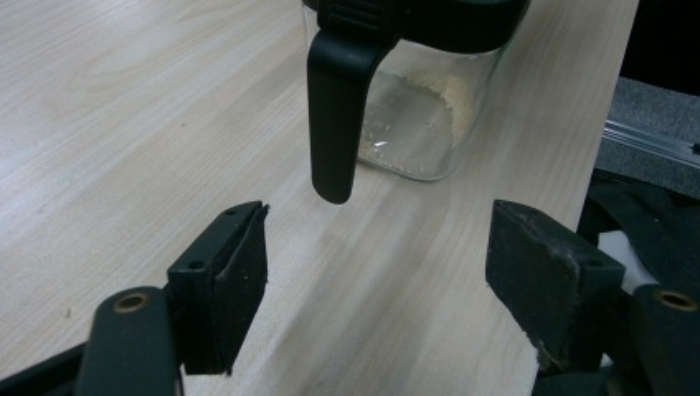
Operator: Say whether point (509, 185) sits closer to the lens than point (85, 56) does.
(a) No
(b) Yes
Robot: (b) Yes
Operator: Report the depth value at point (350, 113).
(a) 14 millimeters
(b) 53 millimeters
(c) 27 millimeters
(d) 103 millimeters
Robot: (d) 103 millimeters
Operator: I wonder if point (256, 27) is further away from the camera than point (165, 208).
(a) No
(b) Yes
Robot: (b) Yes
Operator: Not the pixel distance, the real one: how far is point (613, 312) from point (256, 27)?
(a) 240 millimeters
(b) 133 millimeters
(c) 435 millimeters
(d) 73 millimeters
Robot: (a) 240 millimeters
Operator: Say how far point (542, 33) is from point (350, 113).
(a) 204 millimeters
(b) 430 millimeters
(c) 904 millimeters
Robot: (a) 204 millimeters
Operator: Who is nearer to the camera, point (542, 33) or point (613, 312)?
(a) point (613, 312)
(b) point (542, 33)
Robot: (a) point (613, 312)
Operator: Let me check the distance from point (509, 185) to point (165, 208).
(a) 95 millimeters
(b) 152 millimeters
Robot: (b) 152 millimeters
